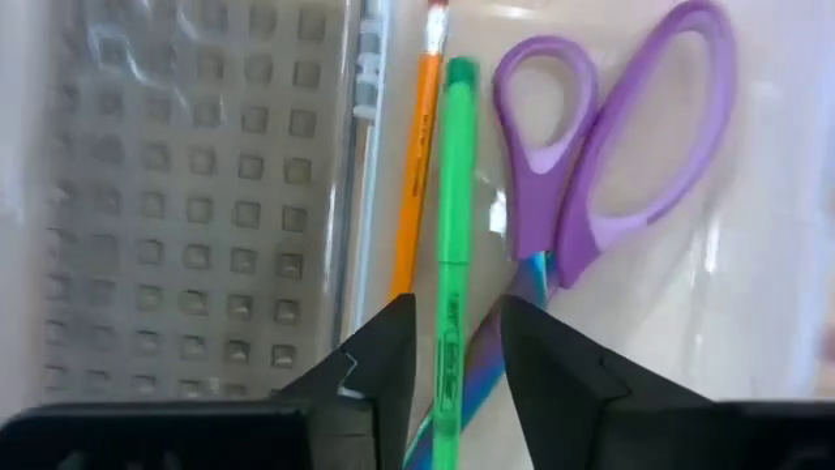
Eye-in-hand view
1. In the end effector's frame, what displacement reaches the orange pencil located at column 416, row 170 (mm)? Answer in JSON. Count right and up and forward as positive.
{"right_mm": -12, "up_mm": 28, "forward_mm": 47}
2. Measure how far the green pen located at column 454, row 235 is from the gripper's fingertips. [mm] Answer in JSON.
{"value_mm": 33}
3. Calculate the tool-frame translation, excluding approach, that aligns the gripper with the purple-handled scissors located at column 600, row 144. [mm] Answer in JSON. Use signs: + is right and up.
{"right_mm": 52, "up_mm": 37}
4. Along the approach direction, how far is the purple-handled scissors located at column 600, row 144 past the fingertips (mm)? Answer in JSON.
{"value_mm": 53}
